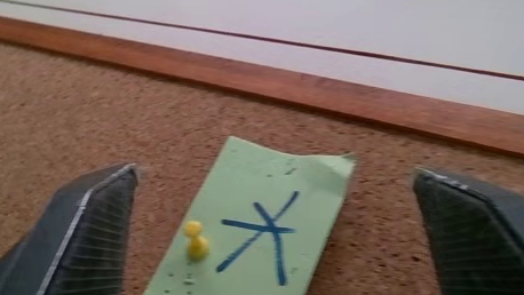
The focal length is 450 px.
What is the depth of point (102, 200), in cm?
8.3
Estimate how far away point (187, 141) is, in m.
0.19
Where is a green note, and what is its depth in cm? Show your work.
Position in the image: (267, 204)
Edge pixels: (189, 209), (317, 262)
Size in the image = sqrt((317 - 189)^2 + (262 - 209)^2) = 139 px
Actual size ≈ 5.1 cm
Distance from the camera = focal length * actual size / size in the image = 450 * 5.1 / 139 = 16.5 cm
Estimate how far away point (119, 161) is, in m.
0.19
